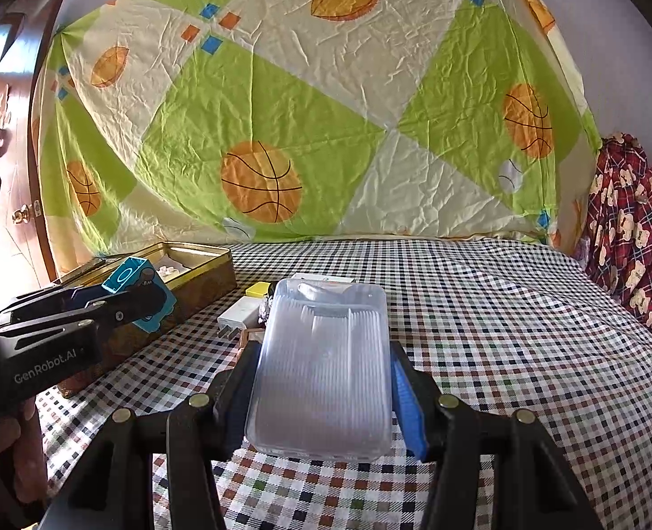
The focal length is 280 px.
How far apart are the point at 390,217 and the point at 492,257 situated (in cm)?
19.9

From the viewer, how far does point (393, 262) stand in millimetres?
418

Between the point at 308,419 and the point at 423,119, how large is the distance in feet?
1.62

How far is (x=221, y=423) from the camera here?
2.56 inches

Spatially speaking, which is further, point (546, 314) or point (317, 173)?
point (317, 173)

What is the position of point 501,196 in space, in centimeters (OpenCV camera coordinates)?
(34.3, -13.8, 45.0)

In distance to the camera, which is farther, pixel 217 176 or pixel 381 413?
pixel 217 176

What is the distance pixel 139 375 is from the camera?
196 millimetres

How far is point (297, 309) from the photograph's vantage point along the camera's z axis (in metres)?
0.12

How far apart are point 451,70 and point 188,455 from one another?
58.9cm

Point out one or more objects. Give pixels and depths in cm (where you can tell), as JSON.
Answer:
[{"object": "white charger", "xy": [238, 314], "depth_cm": 26.0}, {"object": "tin", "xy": [198, 276], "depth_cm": 30.3}, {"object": "small yellow block", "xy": [258, 288]}, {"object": "blue brick", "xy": [133, 281], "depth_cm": 13.7}, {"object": "clear plastic box", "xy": [323, 366]}]

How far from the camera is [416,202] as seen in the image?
18.72 inches

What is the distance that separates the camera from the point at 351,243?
0.52 metres

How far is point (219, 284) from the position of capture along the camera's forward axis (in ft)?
1.11

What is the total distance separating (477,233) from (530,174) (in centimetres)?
17.7

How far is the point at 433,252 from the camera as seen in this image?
1.439 feet

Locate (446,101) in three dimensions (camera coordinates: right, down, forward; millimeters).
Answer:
(219, -300, 403)

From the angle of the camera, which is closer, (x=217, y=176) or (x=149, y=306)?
(x=149, y=306)
